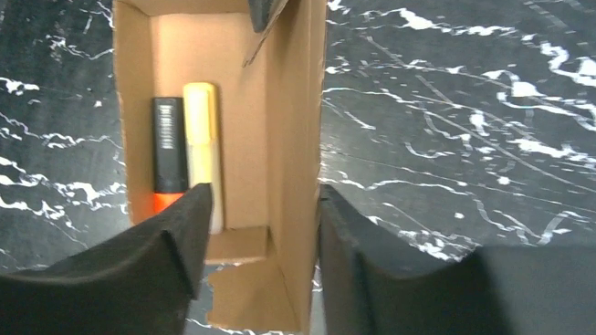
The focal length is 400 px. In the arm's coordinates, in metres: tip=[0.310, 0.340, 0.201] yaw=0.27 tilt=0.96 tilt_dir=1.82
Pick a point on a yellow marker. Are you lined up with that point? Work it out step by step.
Yellow marker: pixel (204, 163)
Spot straight below the gripper: (262, 186)
Error right in the image ≈ -0.040 m
Error up in the image ≈ 0.016 m
Image right, in the arm's axes = (cos(yaw), sin(yaw)) = (cos(0.27), sin(0.27)) = (0.964, 0.267)
Image up, in the arm's axes = (-sin(yaw), cos(yaw)) = (-0.267, 0.964)
Move = error right × image right + error up × image up = -0.040 × (0.964, 0.267) + 0.016 × (-0.267, 0.964) = (-0.043, 0.005) m
Target = tip + move = (0.310, 0.340) + (-0.043, 0.005) = (0.267, 0.345) m
Distance to move = √((-0.043)² + 0.005²) = 0.043 m
Lined up (within 0.02 m)? 0.043 ≥ 0.02, so no
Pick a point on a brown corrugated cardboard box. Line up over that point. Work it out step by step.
Brown corrugated cardboard box: pixel (188, 40)
Spot straight below the gripper: (262, 186)
Error right in the image ≈ -0.054 m
Error up in the image ≈ 0.107 m
Image right, in the arm's axes = (cos(yaw), sin(yaw)) = (cos(0.27), sin(0.27)) = (0.964, 0.267)
Image up, in the arm's axes = (-sin(yaw), cos(yaw)) = (-0.267, 0.964)
Move = error right × image right + error up × image up = -0.054 × (0.964, 0.267) + 0.107 × (-0.267, 0.964) = (-0.081, 0.089) m
Target = tip + move = (0.310, 0.340) + (-0.081, 0.089) = (0.229, 0.429) m
Distance to move = √((-0.081)² + 0.089²) = 0.120 m
Lined up before moving (within 0.02 m)? 0.120 ≥ 0.02, so no
